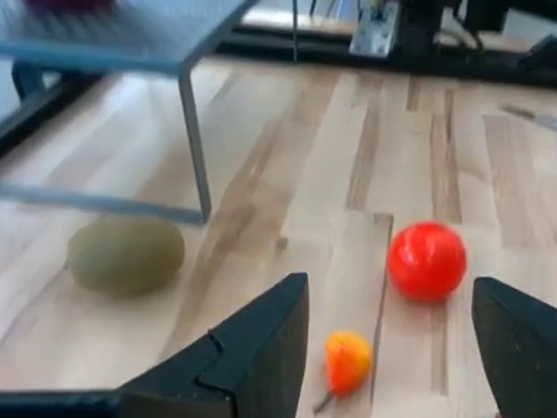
- the small orange fruit at [345, 361] / point [124, 364] distance: 13.3 cm.
- depth order point [59, 160] vs the small orange fruit at [345, 361] - farther: Point [59, 160].
- point [239, 108] depth estimate: 53.2 cm.
- measured depth of point [136, 370]: 29.4 cm.
- point [124, 364] depth estimate: 29.7 cm.
- range to point [502, 79]: 56.2 cm.
